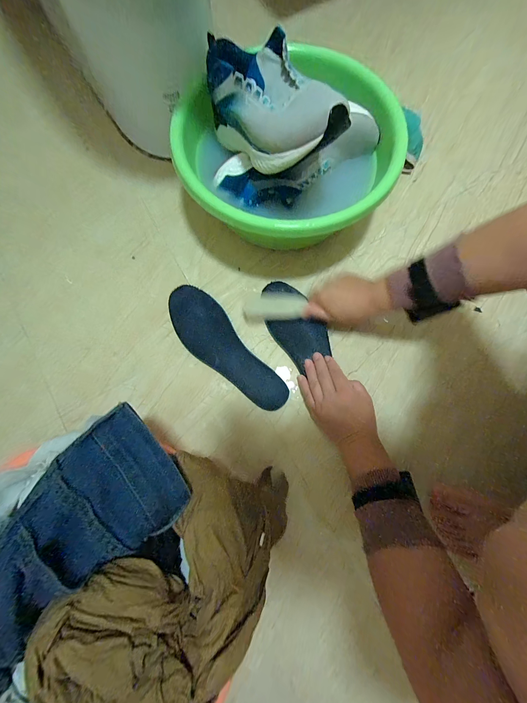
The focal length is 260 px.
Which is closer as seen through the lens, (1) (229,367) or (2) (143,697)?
(2) (143,697)

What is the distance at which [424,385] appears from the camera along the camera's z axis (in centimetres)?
45.9

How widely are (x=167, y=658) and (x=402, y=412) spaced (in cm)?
41.4

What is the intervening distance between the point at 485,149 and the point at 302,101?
557 mm

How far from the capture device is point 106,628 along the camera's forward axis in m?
0.21

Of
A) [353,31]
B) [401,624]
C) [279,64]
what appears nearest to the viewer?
[401,624]

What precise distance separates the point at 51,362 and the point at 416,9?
1.23 metres

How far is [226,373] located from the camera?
0.46m

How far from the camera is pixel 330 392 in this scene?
40.1 cm

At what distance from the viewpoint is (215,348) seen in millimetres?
462

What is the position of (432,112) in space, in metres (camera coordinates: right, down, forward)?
(0.489, -0.693, 0.751)

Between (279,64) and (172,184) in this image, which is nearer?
(279,64)

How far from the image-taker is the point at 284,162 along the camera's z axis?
34.1 cm

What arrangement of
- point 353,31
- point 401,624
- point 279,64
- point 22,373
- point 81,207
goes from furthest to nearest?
1. point 353,31
2. point 81,207
3. point 22,373
4. point 279,64
5. point 401,624

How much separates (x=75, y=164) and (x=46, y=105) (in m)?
0.14

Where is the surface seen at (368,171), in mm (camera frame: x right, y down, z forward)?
(191, -329, 473)

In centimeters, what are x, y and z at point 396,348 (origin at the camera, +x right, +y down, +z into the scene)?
(24.1, -0.5, 46.9)

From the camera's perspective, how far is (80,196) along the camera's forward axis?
52.5 cm

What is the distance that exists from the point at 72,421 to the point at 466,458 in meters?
0.64

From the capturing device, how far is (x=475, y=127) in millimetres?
585

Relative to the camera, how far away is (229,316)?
47.3 cm

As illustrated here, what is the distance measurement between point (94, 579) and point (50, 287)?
0.48 meters

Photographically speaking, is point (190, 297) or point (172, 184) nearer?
point (190, 297)
